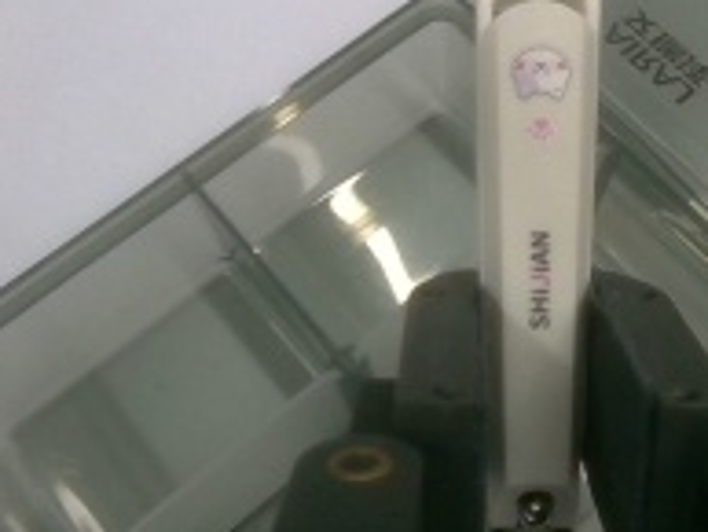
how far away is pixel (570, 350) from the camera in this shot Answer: ~8.6 cm
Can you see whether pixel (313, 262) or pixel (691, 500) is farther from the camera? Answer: pixel (313, 262)
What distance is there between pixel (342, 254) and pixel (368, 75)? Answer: ~4.2 cm
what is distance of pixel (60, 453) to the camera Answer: ~17.5 cm
